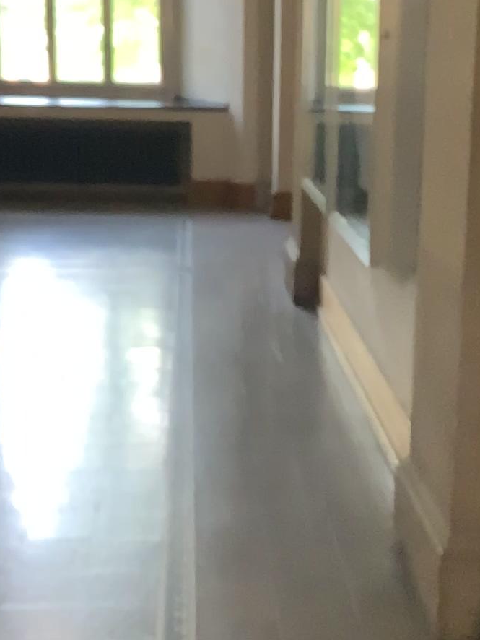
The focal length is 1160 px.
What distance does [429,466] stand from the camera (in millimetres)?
2913

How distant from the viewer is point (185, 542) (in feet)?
11.0

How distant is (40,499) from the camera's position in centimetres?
364

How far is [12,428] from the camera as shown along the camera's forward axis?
169 inches

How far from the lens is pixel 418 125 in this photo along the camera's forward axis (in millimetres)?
3223

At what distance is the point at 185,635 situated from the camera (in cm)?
285

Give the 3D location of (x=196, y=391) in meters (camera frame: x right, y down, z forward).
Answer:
(-0.17, 0.29, 4.74)

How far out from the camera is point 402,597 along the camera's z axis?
3.05 metres

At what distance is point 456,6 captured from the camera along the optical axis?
8.75ft

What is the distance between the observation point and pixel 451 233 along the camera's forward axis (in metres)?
2.70
